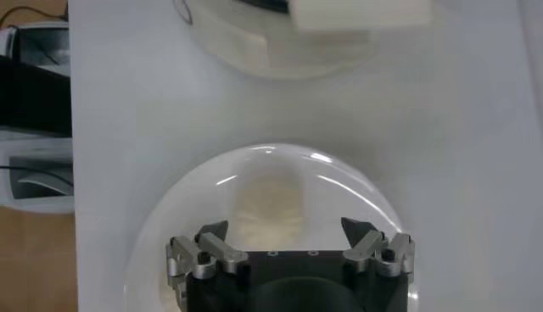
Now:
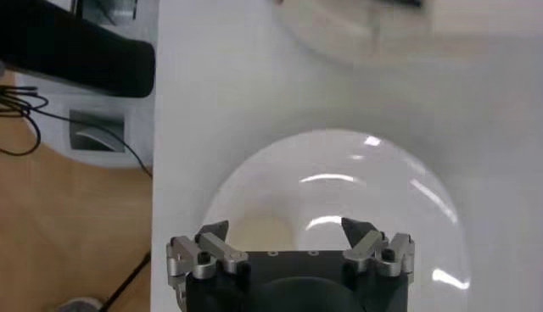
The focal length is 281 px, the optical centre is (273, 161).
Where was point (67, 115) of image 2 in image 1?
[7, 163]
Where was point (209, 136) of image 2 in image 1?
[133, 167]
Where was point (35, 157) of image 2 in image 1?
out of view
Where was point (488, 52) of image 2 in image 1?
[409, 53]
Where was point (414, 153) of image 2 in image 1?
[352, 159]
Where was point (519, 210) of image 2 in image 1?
[464, 205]
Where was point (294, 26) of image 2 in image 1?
[214, 45]
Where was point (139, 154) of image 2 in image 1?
hidden
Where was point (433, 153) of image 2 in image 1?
[372, 158]
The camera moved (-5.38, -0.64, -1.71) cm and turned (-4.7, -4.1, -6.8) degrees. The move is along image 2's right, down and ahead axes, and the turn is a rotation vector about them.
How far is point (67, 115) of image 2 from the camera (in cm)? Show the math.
Same point in image 1: (7, 163)
Lens distortion: small
Corrected for the turn = (7, 163) rotated by (4.7, 4.1, 6.8) degrees = (44, 112)
Parallax in x = 44 - 67 = -23 px
Pixels from centre = 44 - 273 = -229 px
Depth = (focal length × move right - pixels from centre × move ahead) / parallax = (281 × (-5.38) - (-229) × (-1.71)) / (-23) = (-1511.78 - 391.59) / (-23) = -1903.37 / (-23) = 82.8 cm
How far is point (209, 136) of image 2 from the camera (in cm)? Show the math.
Same point in image 1: (133, 167)
Lens distortion: small
Corrected for the turn = (133, 167) rotated by (4.7, 4.1, 6.8) degrees = (158, 129)
Parallax in x = 158 - 209 = -51 px
Pixels from centre = 158 - 273 = -115 px
Depth = (focal length × move right - pixels from centre × move ahead) / parallax = (281 × (-5.38) - (-115) × (-1.71)) / (-51) = (-1511.78 - 196.65) / (-51) = -1708.43 / (-51) = 33.5 cm
